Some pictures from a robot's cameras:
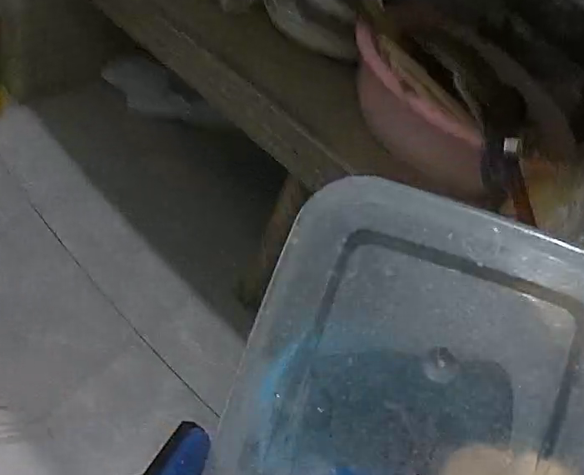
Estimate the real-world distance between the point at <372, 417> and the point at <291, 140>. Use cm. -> 47.0cm
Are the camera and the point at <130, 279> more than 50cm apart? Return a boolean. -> true
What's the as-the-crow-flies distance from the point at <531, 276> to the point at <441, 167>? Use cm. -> 41.9cm
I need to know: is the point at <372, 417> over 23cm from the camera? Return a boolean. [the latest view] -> false
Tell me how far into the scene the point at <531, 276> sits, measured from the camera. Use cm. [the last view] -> 9.9cm
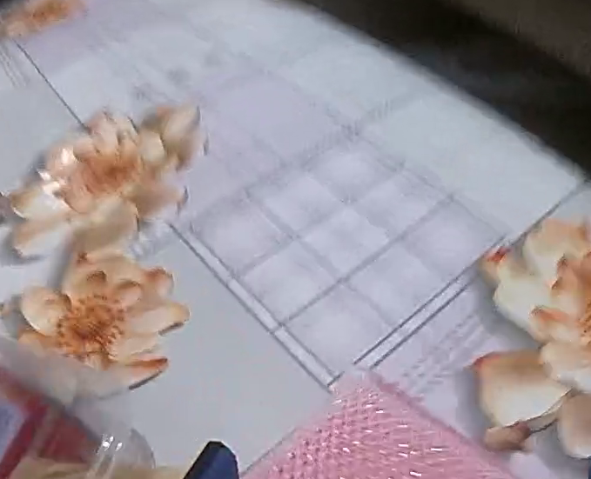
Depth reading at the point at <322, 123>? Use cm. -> 26.2cm
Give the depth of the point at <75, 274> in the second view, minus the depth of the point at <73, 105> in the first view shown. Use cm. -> -75.0cm
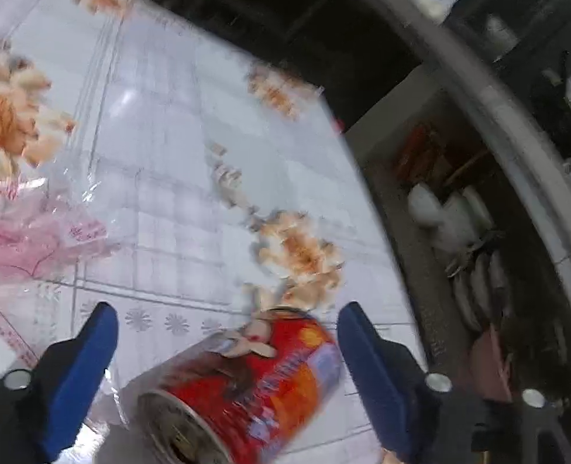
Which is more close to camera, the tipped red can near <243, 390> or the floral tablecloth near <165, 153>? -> the tipped red can
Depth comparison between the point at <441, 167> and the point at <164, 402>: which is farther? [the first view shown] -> the point at <164, 402>
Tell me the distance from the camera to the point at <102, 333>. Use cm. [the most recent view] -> 9.2cm
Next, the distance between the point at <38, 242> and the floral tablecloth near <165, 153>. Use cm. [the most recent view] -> 13.2cm
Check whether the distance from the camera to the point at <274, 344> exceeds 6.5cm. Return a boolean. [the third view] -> true
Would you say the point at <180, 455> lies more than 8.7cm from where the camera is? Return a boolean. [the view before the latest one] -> true
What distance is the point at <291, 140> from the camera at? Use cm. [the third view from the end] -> 54.5cm
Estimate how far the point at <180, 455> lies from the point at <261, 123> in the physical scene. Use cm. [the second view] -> 16.6cm
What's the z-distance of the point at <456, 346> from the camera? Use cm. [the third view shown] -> 76.0cm
